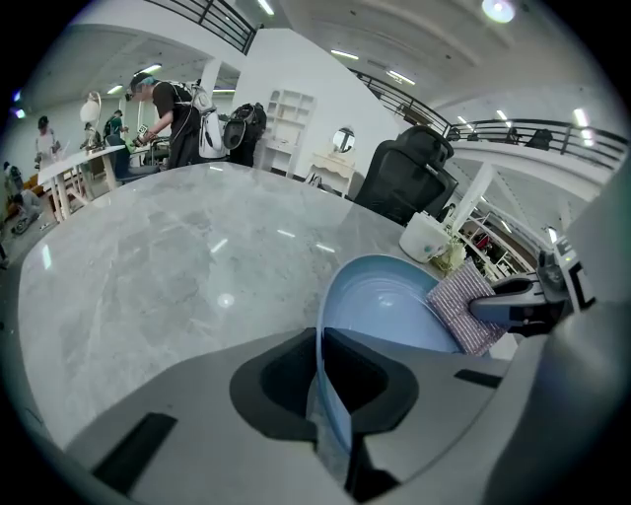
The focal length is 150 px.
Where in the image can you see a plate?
[389, 317]
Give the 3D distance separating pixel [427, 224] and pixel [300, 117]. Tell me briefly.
The 3D distance between pixel [427, 224] and pixel [300, 117] comes to 3637 millimetres.
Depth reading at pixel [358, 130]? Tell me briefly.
Pixel [358, 130] appears at a camera distance of 2500 millimetres.
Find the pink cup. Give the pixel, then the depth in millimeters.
No pink cup in view, so I can't say.
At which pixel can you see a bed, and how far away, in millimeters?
I can't find the bed in this picture.
